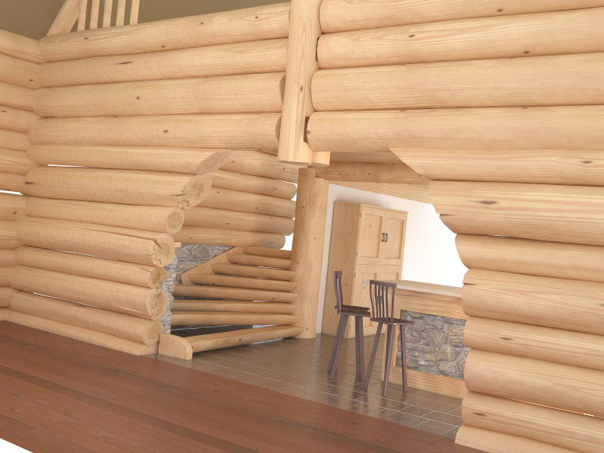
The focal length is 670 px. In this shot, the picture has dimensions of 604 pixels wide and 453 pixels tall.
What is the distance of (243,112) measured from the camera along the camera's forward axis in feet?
27.3

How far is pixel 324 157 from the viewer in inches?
314

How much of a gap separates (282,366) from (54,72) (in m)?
5.70

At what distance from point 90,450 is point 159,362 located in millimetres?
3344

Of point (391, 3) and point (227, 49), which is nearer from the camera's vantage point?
point (391, 3)

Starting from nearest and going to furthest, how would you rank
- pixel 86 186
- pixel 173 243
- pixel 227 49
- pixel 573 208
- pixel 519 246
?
1. pixel 573 208
2. pixel 519 246
3. pixel 227 49
4. pixel 173 243
5. pixel 86 186

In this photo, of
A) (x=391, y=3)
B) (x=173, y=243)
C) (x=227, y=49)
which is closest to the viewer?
(x=391, y=3)

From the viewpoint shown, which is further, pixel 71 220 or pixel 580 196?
pixel 71 220

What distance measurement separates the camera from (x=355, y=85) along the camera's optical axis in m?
7.21

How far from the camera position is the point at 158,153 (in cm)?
900

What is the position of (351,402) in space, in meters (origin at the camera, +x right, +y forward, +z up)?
(0.54, 7.40, -1.94)

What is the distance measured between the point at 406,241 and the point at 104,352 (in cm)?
771

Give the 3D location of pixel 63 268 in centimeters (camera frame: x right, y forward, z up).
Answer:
(-349, 1004, -61)

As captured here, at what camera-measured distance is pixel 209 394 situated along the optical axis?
7.22 m

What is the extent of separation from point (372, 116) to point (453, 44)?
3.59ft

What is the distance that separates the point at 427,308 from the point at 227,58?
3989mm

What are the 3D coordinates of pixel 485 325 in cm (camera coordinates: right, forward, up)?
(172, 623, -92)

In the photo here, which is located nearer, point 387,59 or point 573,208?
point 573,208

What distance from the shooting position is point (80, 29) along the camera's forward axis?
10.5m

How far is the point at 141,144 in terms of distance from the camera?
9301 millimetres

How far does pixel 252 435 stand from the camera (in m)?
5.93

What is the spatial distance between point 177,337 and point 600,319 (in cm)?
543

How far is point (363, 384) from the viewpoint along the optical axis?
319 inches
